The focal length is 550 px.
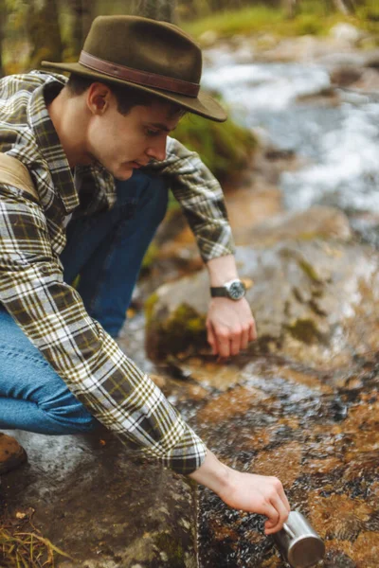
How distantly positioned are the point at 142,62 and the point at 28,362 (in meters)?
0.97

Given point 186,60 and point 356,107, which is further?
point 356,107

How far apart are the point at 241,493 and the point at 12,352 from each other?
829 millimetres

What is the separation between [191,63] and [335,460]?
4.82 ft

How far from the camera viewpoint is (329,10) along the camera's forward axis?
1697 centimetres

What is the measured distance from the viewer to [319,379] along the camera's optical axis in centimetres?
259

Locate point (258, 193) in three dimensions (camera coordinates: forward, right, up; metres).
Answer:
(5.21, 0.66, 0.86)

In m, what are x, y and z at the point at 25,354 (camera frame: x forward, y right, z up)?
(1.75, -0.53, -0.23)

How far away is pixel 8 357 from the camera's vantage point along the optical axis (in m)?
1.74

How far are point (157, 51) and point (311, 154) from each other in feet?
16.2

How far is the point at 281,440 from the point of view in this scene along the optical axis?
85.0 inches

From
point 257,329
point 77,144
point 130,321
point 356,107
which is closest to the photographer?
point 77,144

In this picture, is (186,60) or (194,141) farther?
(194,141)

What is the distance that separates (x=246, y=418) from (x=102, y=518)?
0.80 metres

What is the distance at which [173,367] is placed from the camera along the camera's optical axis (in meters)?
2.88

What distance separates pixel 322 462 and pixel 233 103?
243 inches

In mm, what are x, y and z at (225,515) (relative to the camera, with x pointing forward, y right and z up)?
(1829, 119, -776)

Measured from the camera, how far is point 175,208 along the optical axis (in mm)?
4648

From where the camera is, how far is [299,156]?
6195mm

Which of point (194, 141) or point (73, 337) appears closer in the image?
point (73, 337)

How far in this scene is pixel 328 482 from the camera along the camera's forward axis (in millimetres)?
1915

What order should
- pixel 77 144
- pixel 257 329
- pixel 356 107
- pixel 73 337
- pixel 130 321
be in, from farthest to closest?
pixel 356 107 > pixel 130 321 > pixel 257 329 > pixel 77 144 > pixel 73 337

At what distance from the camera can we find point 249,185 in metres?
5.38
